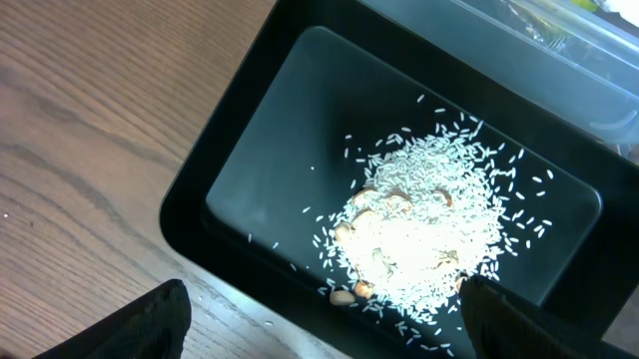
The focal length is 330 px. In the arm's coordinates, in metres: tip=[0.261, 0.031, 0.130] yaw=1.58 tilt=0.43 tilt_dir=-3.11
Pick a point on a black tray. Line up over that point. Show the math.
Black tray: at (337, 70)
Going straight down, the gripper lands at: (323, 222)
Offset right in the image ≈ 0.010 m
Offset up in the image ≈ 0.108 m
Image right, in the arm's axes = (cos(yaw), sin(yaw)) = (cos(1.58), sin(1.58)) = (-0.009, 1.000)
Image up, in the arm's axes = (-sin(yaw), cos(yaw)) = (-1.000, -0.009)
Move = offset right × image right + offset up × image up = 0.010 × (-0.009, 1.000) + 0.108 × (-1.000, -0.009) = (-0.108, 0.009) m
New position = tip + move = (0.261, 0.031) + (-0.108, 0.009) = (0.153, 0.040) m
Length of the move = √((-0.108)² + 0.009²) = 0.108 m
Already lined up (within 0.02 m)? 0.108 ≥ 0.02, so no
